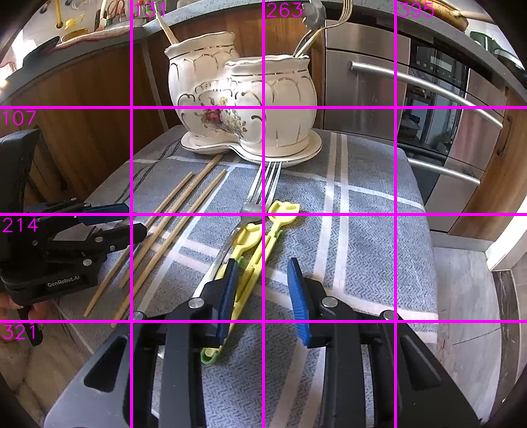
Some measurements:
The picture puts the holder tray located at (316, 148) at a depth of 19.9 cm.
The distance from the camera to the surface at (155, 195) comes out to 20.7 cm.
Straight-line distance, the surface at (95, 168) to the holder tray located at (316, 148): 45.9 cm.
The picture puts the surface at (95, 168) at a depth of 33.7 cm.
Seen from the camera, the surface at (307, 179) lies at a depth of 20.1 cm.
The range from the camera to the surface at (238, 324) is 11.1 cm.
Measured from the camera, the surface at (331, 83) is 37.1 cm away.
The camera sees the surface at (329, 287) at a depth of 12.3 cm.
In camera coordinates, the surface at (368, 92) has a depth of 35.5 cm.
